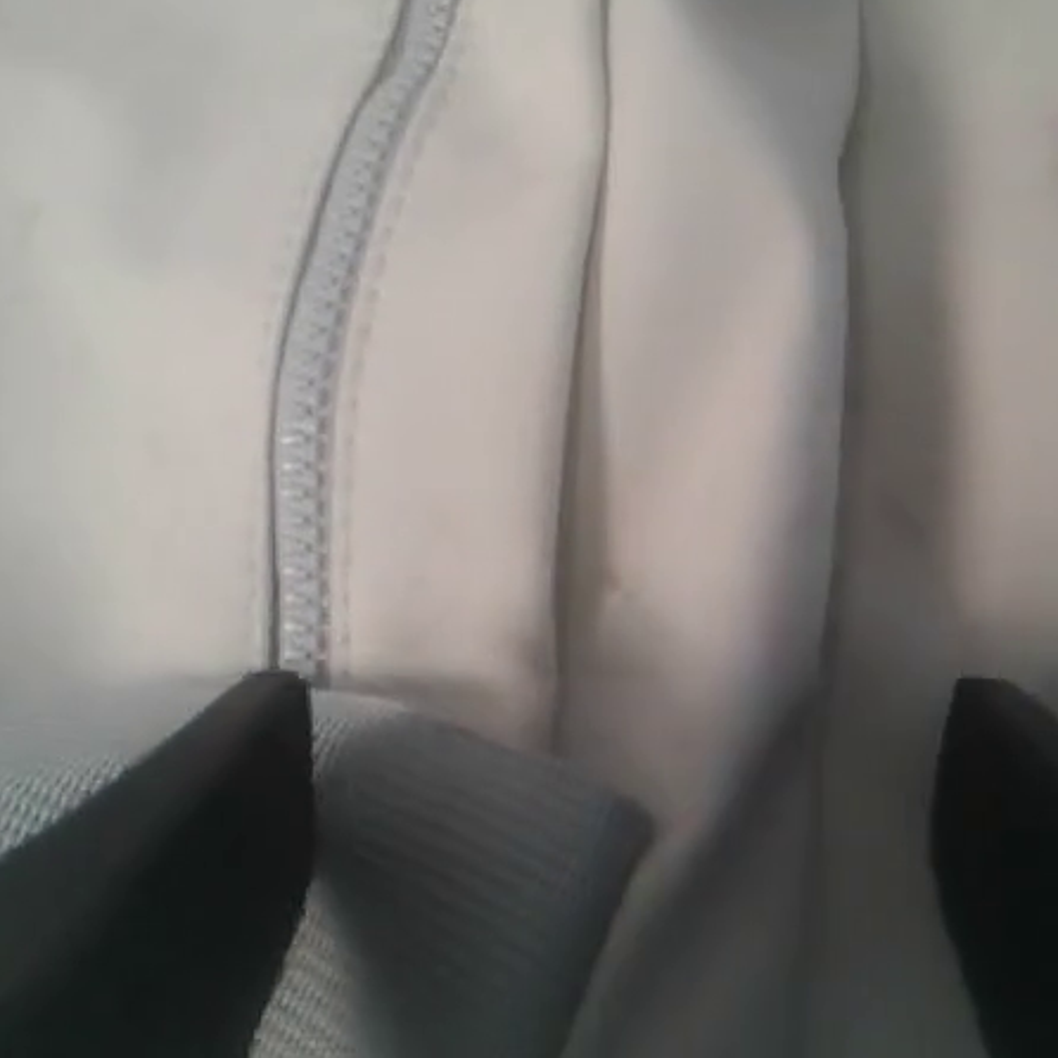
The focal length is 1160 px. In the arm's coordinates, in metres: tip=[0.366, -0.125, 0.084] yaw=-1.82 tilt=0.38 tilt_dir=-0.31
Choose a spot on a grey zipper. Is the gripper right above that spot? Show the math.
Grey zipper: at (297, 558)
Where the gripper would land: (632, 742)
Offset right in the picture ~ -0.038 m
Offset up in the picture ~ 0.018 m
Picture right, in the arm's axes = (cos(yaw), sin(yaw)) = (cos(-1.82), sin(-1.82)) = (-0.247, -0.969)
Picture up, in the arm's axes = (-sin(yaw), cos(yaw)) = (0.969, -0.247)
Move = offset right * picture right + offset up * picture up = -0.038 * (-0.247, -0.969) + 0.018 * (0.969, -0.247) = (0.027, 0.032) m
New position = tip + move = (0.366, -0.125) + (0.027, 0.032) = (0.393, -0.093) m
Length of the move = sqrt(0.027**2 + 0.032**2) = 0.042 m
Lined up (within 0.02 m)? 0.042 >= 0.02, so no
